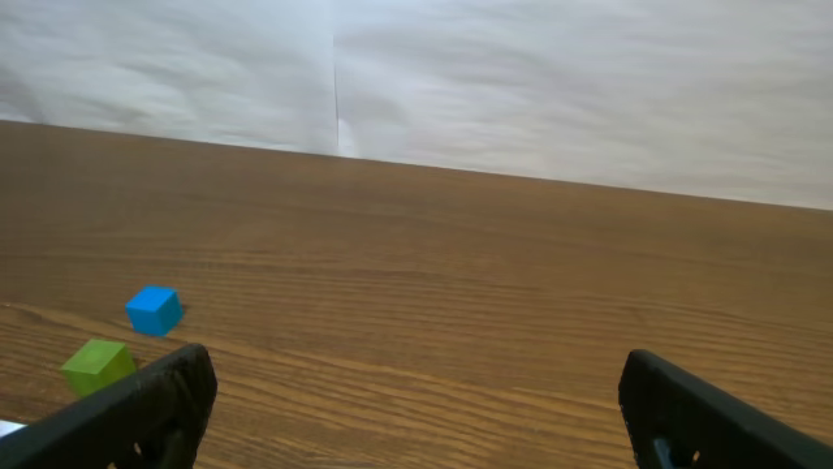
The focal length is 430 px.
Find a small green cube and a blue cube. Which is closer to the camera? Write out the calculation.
Small green cube: pixel (99, 364), depth ≈ 27.1 cm
Blue cube: pixel (154, 310), depth ≈ 32.0 cm
Depths: 27.1 < 32.0
Answer: small green cube
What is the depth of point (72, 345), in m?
0.321
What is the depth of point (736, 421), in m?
0.066
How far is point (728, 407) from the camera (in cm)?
7.1
